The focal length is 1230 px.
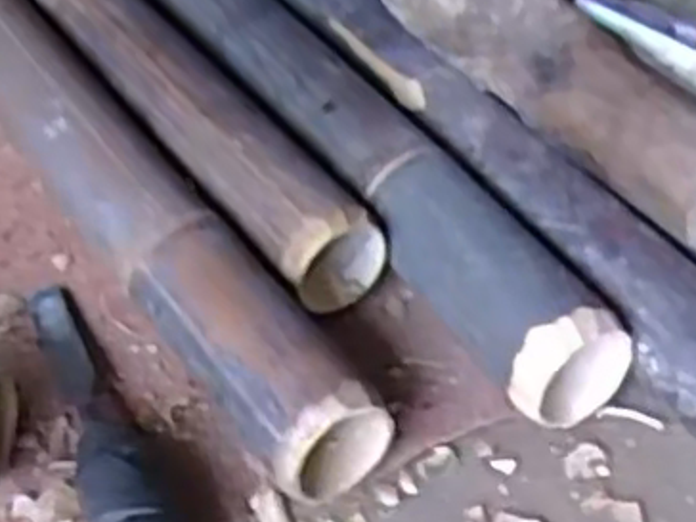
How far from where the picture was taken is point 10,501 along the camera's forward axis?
1.781 feet

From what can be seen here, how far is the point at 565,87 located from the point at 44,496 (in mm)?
310

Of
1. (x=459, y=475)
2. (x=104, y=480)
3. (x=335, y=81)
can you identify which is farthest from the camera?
(x=335, y=81)

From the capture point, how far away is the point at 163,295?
57.7 cm

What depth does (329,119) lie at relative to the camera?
666 millimetres

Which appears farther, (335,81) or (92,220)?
(335,81)

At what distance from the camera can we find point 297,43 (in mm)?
729

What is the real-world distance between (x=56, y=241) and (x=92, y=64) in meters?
0.119

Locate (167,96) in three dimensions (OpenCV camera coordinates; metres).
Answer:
(-0.102, -0.093, 0.689)

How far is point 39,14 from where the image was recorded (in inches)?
30.40

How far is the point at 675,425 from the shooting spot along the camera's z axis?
0.587 metres

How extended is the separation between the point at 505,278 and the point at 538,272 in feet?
0.050

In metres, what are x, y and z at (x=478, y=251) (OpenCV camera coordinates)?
(0.063, -0.005, 0.595)

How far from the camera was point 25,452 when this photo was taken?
56.4cm

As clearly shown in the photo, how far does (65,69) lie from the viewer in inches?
27.65

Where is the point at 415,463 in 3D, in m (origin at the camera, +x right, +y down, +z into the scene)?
(0.031, 0.092, 0.566)

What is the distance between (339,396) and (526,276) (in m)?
0.116

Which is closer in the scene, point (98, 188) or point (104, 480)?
point (104, 480)

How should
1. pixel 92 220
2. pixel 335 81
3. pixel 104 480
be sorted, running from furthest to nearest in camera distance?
pixel 335 81, pixel 92 220, pixel 104 480

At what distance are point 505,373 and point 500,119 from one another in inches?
6.21

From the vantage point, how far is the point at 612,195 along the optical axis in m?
0.618

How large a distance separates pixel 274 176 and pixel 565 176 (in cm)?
14.8

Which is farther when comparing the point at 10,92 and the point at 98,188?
the point at 10,92
